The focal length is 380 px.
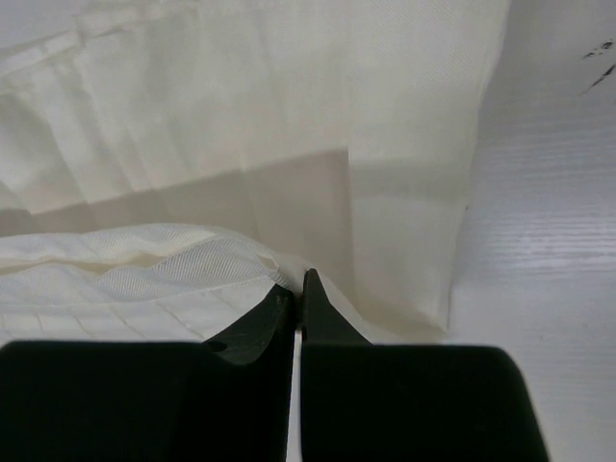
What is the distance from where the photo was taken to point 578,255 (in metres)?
0.19

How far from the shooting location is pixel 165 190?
0.701 feet

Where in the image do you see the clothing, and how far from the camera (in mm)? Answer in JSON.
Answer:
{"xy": [242, 144], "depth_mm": 196}

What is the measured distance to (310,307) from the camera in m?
0.10

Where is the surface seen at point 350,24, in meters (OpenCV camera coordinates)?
(0.015, -0.089, 0.163)

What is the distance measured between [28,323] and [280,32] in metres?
0.29

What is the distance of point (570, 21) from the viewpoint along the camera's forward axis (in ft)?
0.49

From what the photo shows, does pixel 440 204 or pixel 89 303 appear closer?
pixel 440 204

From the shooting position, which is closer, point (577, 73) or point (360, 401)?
point (360, 401)

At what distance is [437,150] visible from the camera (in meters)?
0.18

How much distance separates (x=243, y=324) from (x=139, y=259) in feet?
0.55

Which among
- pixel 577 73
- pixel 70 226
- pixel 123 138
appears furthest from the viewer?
pixel 70 226

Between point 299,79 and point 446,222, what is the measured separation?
0.10 metres

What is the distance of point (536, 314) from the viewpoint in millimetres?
204

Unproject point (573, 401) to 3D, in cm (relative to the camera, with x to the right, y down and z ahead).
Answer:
(15.2, 10.3, 22.2)

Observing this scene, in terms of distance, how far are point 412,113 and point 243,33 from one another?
87 millimetres

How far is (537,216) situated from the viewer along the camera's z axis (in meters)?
0.18

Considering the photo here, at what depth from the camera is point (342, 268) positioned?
21.1 centimetres
